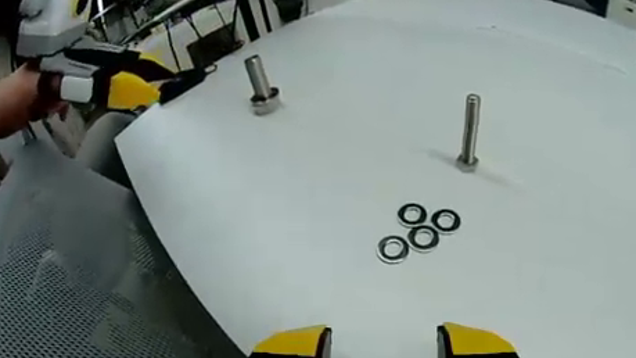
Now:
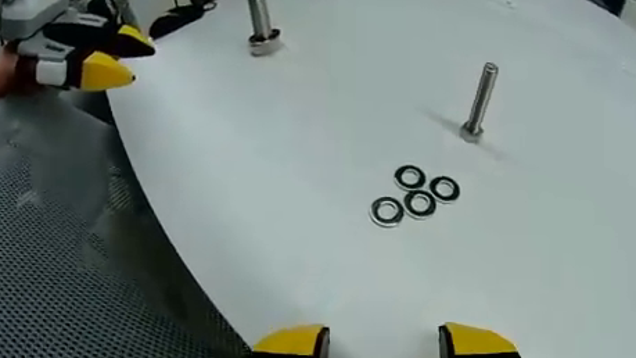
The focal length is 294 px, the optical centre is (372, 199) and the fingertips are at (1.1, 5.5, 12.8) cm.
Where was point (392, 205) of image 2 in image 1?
[397, 243]
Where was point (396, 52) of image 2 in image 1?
[389, 95]
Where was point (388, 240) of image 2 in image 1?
[394, 275]
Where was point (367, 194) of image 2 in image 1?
[373, 236]
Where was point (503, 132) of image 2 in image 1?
[498, 157]
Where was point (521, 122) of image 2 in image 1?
[515, 144]
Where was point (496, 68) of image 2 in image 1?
[479, 98]
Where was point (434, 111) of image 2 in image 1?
[429, 148]
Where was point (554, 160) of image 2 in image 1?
[552, 175]
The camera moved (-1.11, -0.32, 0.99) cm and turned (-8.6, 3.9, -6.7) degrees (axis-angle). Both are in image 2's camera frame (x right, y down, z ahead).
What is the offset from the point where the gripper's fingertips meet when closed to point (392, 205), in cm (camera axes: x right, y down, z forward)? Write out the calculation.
Match in image 1: (397, 243)
Lens distortion: small
With the camera's turn undone = (397, 243) rotated by (8.6, -3.9, 6.7) degrees = (374, 200)
Parallax in x = 374 - 392 = -18 px
Pixels from centre = 374 - 372 = 2 px
Depth = (focal length * move right - pixels from centre * move ahead) / parallax = (294 * (-1.11) - 2 * 0.99) / (-18) = (-326.34 - 1.98) / (-18) = -328.32 / (-18) = 18.2 cm
Right of the camera = (x - centre x) * depth / focal length = (392 - 372) * 18.2 / 294 = 1.2 cm
Down from the camera = (y - centre y) * depth / focal length = (205 - 199) * 18.2 / 294 = 0.4 cm
From the fingertips = (right, down, depth) - fingertips = (1.2, 0.4, 18.2) - (1.1, 5.5, 12.8) = (0.1, -5.1, 5.4) cm
Between the fingers? no
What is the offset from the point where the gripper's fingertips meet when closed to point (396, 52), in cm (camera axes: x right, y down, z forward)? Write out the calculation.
Match in image 1: (389, 95)
Lens distortion: too large to triangulate
Estimated depth ≈ 27.7 cm
Right of the camera ≈ 2.6 cm
Down from the camera ≈ -15.2 cm
From the fingertips = (right, down, depth) - fingertips = (2.6, -15.2, 27.7) - (1.1, 5.5, 12.8) = (1.5, -20.7, 14.9) cm
Between the fingers? no
